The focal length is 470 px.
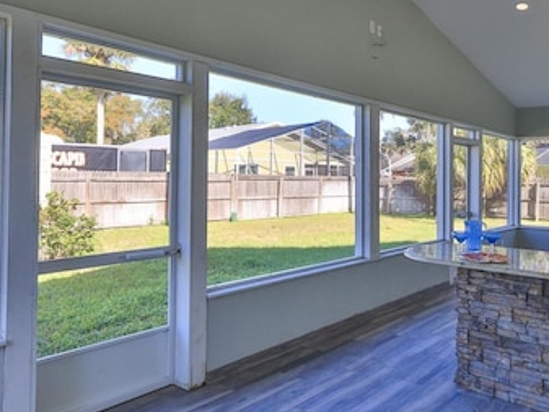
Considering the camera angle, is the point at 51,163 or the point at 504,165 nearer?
the point at 51,163

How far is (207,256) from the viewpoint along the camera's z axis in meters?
3.61

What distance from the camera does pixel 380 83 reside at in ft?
15.8

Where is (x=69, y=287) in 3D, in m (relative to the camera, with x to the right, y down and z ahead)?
(-1.19, 0.48, 3.16)

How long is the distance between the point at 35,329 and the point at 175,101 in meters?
1.62

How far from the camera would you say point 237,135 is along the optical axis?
152 inches

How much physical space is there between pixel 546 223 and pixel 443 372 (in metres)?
5.27

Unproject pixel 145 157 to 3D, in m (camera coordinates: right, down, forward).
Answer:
(-0.84, -0.34, 3.42)

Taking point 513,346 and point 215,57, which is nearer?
point 513,346

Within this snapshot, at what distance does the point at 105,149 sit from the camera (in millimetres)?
3268

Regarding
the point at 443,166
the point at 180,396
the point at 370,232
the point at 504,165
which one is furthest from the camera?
the point at 504,165

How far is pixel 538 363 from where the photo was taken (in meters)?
2.79

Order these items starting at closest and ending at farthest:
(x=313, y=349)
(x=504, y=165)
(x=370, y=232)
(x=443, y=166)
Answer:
(x=313, y=349), (x=370, y=232), (x=443, y=166), (x=504, y=165)

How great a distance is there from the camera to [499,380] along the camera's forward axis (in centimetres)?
298

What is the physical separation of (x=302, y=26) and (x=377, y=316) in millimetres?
2927

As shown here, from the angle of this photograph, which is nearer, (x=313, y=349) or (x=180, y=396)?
(x=180, y=396)

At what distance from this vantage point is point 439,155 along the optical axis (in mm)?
5948

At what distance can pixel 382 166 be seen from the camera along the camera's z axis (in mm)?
5022

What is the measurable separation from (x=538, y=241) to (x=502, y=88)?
8.99 ft

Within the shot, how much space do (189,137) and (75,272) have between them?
1096 millimetres

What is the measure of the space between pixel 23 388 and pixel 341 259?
2765 millimetres

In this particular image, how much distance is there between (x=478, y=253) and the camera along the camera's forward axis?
3.02m

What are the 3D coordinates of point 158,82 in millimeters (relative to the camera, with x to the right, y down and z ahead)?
(-734, -828, 3292)
